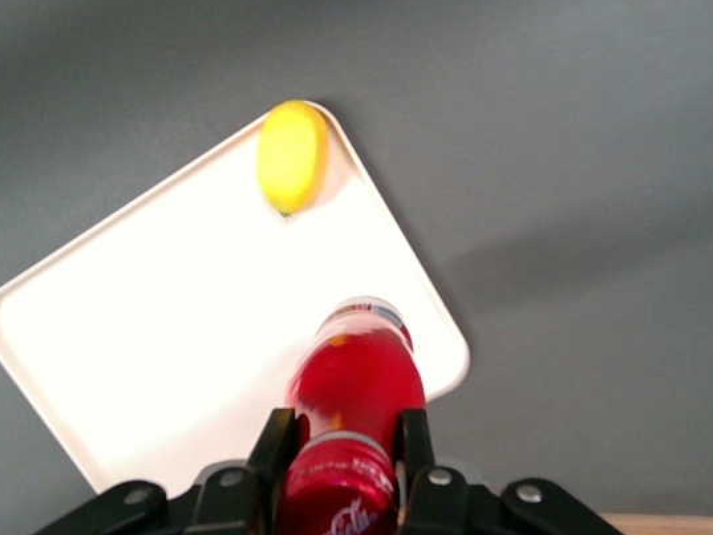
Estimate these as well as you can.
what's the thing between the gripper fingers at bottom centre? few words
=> A red bottle
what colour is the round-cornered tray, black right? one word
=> White
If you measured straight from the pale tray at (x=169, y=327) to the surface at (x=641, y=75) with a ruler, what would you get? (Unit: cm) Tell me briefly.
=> Around 41.3 centimetres.
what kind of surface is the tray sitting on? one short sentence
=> It's on a plain, smooth grey surface.
